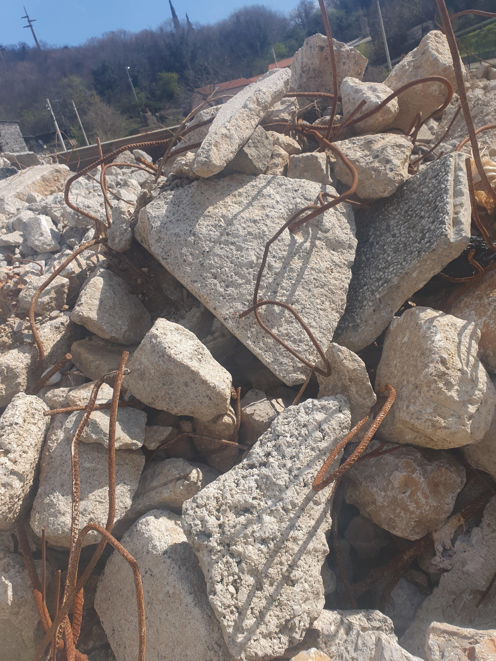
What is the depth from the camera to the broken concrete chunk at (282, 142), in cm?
180.0
